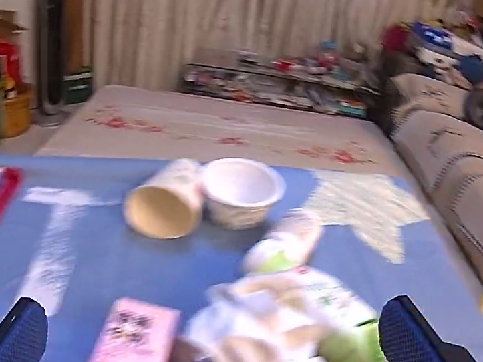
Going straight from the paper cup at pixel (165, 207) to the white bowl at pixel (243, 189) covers 3.9 in.
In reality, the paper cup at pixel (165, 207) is 3.3 in wide.
